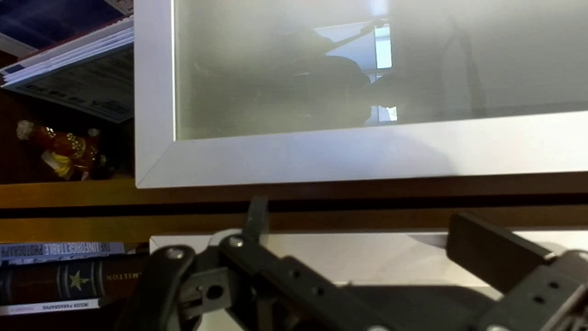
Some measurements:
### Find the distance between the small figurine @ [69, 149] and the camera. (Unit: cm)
That's 50.6 centimetres.

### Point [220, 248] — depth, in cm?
Close to 11.2 centimetres.

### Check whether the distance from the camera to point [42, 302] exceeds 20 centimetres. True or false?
true

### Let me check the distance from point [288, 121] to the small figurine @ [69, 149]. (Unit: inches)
About 18.1 inches.

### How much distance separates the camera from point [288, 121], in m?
Its depth is about 0.191 metres.

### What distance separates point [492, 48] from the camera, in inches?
About 7.1 inches from the camera.

